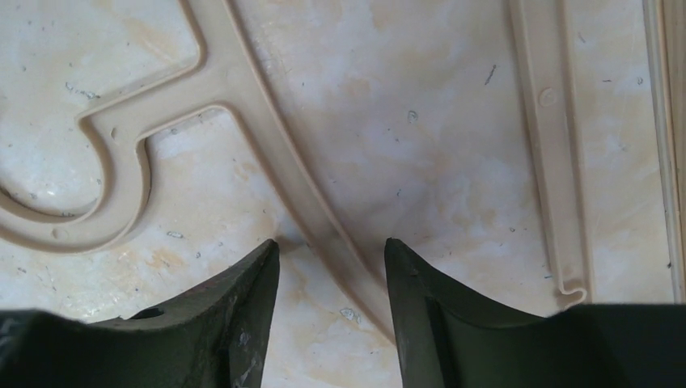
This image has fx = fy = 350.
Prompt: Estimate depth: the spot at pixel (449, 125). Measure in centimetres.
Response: 13.1 cm

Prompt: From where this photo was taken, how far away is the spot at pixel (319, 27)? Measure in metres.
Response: 0.117 m

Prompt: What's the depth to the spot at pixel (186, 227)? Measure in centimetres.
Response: 14.6 cm

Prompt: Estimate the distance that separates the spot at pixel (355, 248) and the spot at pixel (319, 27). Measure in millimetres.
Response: 88 mm

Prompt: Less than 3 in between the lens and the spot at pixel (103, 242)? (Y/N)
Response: N

